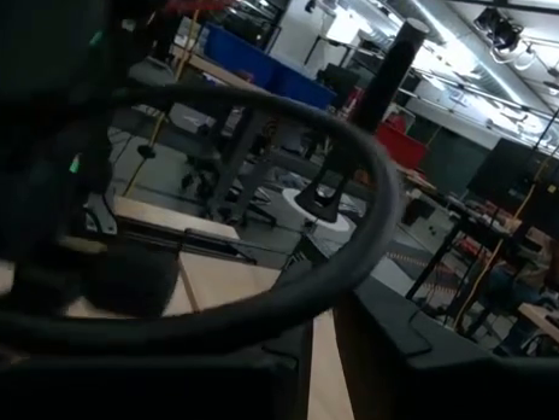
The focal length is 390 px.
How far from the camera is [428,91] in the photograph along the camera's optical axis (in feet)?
15.988

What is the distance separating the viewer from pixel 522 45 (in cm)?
418.5

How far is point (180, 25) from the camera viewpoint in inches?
54.57

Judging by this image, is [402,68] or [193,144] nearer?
[402,68]

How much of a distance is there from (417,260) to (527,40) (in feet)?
8.704

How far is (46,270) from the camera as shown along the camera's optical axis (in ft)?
0.655

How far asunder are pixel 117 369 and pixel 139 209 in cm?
83.8

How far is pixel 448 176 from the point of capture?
4.608m

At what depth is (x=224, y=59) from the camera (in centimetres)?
249.3

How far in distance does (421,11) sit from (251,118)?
3219 mm

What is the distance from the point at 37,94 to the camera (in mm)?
129

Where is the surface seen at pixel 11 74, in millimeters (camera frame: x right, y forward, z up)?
(-86, 125, 43)

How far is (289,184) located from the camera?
2.896m

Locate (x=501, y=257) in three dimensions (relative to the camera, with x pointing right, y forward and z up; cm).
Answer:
(134.5, 234.4, -28.8)

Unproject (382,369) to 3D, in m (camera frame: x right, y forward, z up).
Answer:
(0.018, 0.069, -0.028)

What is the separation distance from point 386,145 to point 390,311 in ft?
9.591

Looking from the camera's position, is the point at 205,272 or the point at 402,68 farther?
the point at 402,68

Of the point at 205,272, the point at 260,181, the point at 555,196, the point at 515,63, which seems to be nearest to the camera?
the point at 205,272

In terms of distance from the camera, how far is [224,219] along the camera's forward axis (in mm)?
2913

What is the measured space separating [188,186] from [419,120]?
10.494 ft

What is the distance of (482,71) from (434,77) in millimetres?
539

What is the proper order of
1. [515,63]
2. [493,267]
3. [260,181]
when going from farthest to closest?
[515,63]
[260,181]
[493,267]

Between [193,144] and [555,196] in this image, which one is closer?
[555,196]
